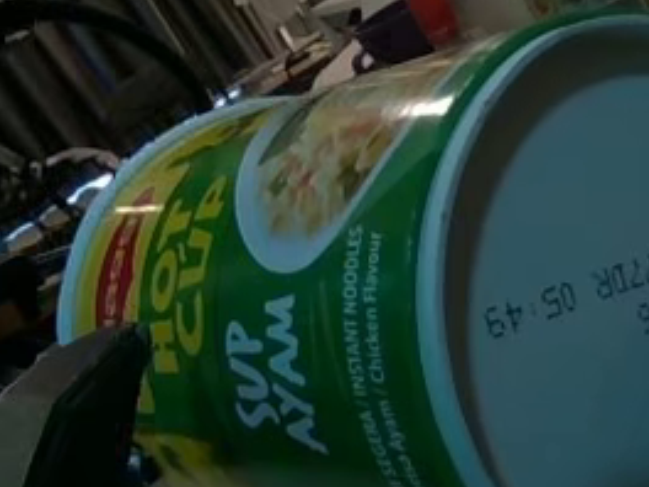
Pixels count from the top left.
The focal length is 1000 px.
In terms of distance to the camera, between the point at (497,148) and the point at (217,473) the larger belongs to the point at (217,473).
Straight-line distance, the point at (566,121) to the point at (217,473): 6.3 centimetres.
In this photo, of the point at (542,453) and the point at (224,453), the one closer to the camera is the point at (542,453).
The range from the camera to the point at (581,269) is 10.3 centimetres.
